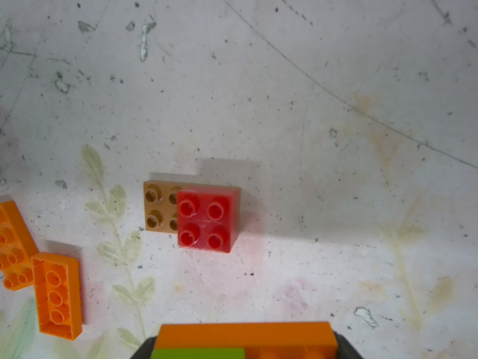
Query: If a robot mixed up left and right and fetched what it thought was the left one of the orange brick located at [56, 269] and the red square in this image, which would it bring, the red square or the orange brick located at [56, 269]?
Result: the red square
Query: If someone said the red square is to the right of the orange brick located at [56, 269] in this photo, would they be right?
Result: yes
